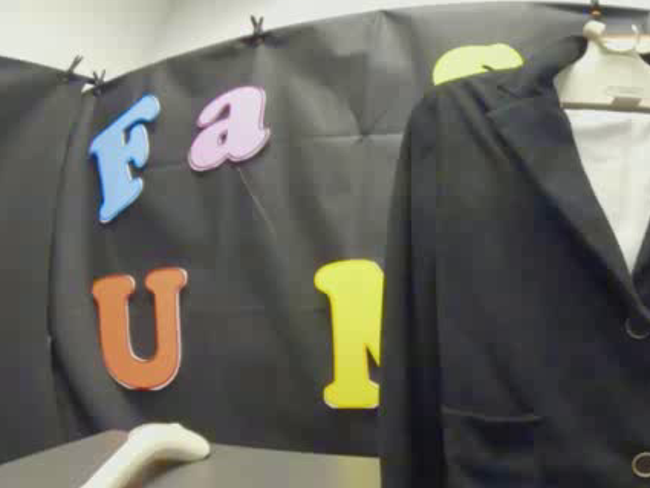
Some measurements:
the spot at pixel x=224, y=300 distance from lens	40 in
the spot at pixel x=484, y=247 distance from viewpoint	16 in
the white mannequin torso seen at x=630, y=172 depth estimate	15 in
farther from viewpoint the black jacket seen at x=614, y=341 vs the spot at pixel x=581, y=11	The spot at pixel x=581, y=11
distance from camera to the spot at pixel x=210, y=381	39 in
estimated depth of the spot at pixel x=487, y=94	18 in
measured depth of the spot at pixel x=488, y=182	17 in
